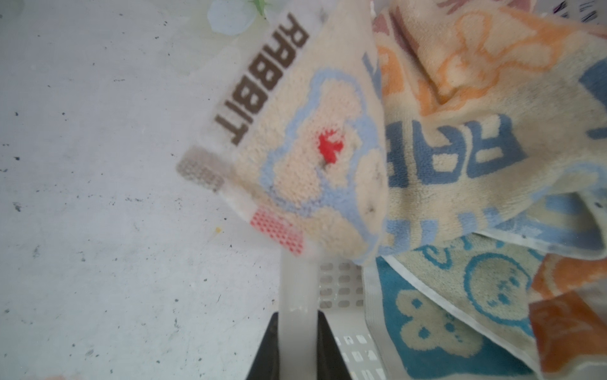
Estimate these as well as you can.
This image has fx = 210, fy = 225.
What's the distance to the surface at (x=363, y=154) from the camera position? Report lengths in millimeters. 82 mm.
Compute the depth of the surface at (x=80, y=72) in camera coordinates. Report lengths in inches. 6.2 in.
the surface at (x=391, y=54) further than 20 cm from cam No.
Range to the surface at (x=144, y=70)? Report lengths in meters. 0.169 m.
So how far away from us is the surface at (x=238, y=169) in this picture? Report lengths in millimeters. 63 mm.
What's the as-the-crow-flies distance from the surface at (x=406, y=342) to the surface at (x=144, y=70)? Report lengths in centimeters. 27.0 cm.
